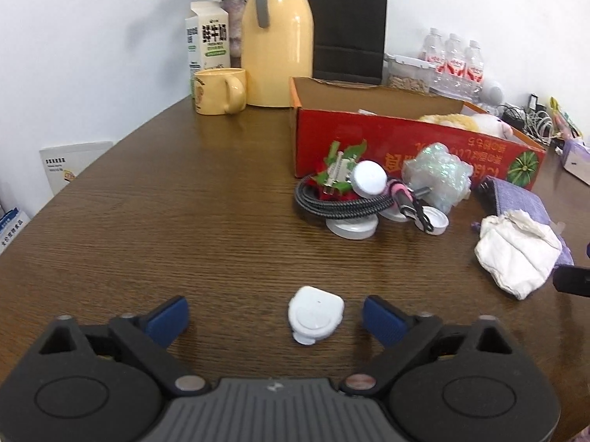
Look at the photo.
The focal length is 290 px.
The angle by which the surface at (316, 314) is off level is 11 degrees.
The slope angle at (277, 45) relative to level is 89 degrees.
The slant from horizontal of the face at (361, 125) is 89 degrees.
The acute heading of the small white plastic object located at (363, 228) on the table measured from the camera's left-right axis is 7 degrees.
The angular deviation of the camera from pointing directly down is 54 degrees.
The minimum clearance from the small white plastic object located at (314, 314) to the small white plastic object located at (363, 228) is 68 mm.
